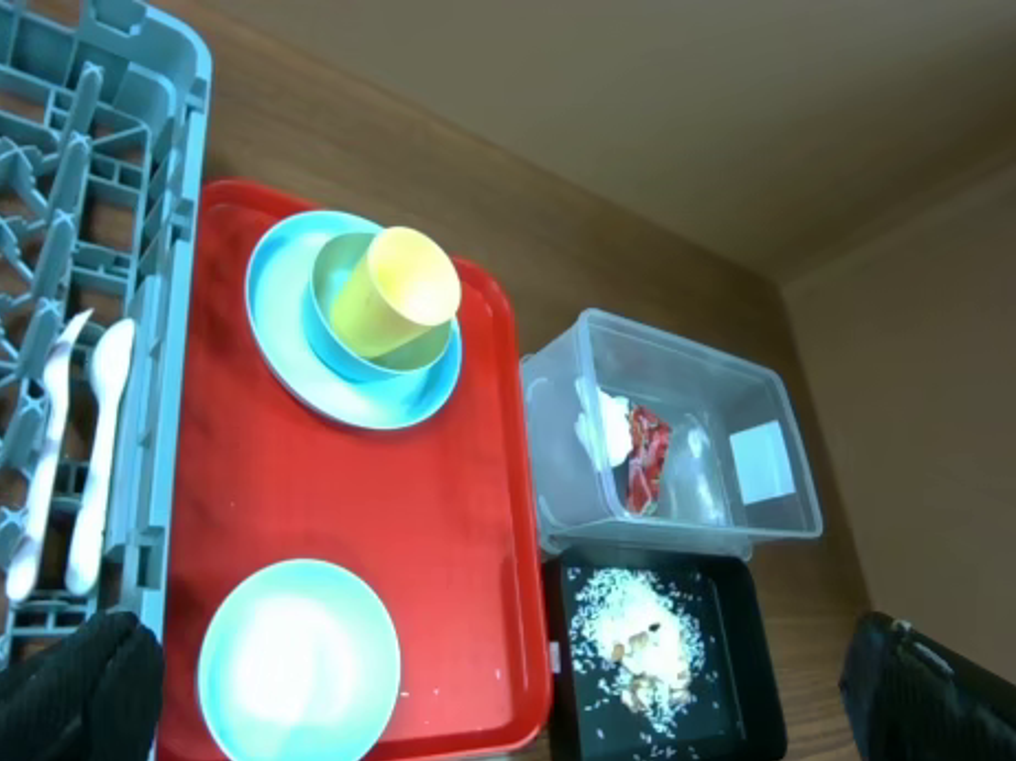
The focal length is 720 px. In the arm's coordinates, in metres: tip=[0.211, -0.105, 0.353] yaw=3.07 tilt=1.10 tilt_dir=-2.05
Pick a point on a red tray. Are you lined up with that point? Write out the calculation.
Red tray: at (401, 504)
Spot straight below the gripper: (46, 741)
Error right in the image ≈ 0.188 m
Error up in the image ≈ 0.167 m
Image right, in the arm's axes = (cos(yaw), sin(yaw)) = (cos(3.07), sin(3.07)) = (-0.997, 0.072)
Image up, in the arm's axes = (-sin(yaw), cos(yaw)) = (-0.072, -0.997)
Move = error right × image right + error up × image up = 0.188 × (-0.997, 0.072) + 0.167 × (-0.072, -0.997) = (-0.199, -0.153) m
Goal = tip + move = (0.211, -0.105) + (-0.199, -0.153) = (0.012, -0.258) m
Length of the move = √((-0.199)² + (-0.153)²) = 0.251 m
Lined up (within 0.02 m)? 0.251 ≥ 0.02, so no
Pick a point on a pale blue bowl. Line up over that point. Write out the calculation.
Pale blue bowl: at (297, 658)
Spot straight below the gripper: (46, 741)
Error right in the image ≈ 0.119 m
Error up in the image ≈ 0.050 m
Image right, in the arm's axes = (cos(yaw), sin(yaw)) = (cos(3.07), sin(3.07)) = (-0.997, 0.072)
Image up, in the arm's axes = (-sin(yaw), cos(yaw)) = (-0.072, -0.997)
Move = error right × image right + error up × image up = 0.119 × (-0.997, 0.072) + 0.050 × (-0.072, -0.997) = (-0.122, -0.041) m
Goal = tip + move = (0.211, -0.105) + (-0.122, -0.041) = (0.089, -0.146) m
Length of the move = √((-0.122)² + (-0.041)²) = 0.129 m
Lined up before the move (within 0.02 m)? 0.129 ≥ 0.02, so no
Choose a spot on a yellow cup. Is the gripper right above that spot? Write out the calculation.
Yellow cup: at (401, 293)
Spot straight below the gripper: (46, 741)
Error right in the image ≈ 0.122 m
Error up in the image ≈ 0.274 m
Image right, in the arm's axes = (cos(yaw), sin(yaw)) = (cos(3.07), sin(3.07)) = (-0.997, 0.072)
Image up, in the arm's axes = (-sin(yaw), cos(yaw)) = (-0.072, -0.997)
Move = error right × image right + error up × image up = 0.122 × (-0.997, 0.072) + 0.274 × (-0.072, -0.997) = (-0.141, -0.264) m
Goal = tip + move = (0.211, -0.105) + (-0.141, -0.264) = (0.070, -0.369) m
Length of the move = √((-0.141)² + (-0.264)²) = 0.299 m
Lined up (within 0.02 m)? 0.299 ≥ 0.02, so no
